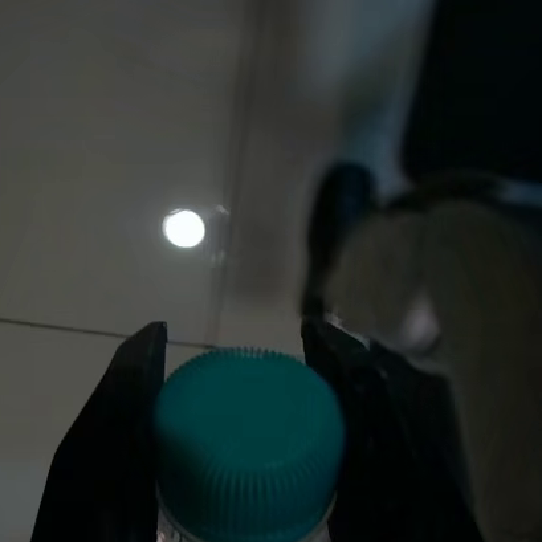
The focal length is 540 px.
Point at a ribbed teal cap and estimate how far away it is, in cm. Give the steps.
Pixel: (248, 422)
Endpoints: (159, 452), (341, 452)
Size in pixels = 341 - 159 = 182 px
Physical size ~ 2.4 cm
Distance from the camera = focal length * physical size / size in pixels = 540 * 2.4 / 182 = 7.1 cm
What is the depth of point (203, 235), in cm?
59.8
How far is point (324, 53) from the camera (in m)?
0.552
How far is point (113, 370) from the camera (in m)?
0.086
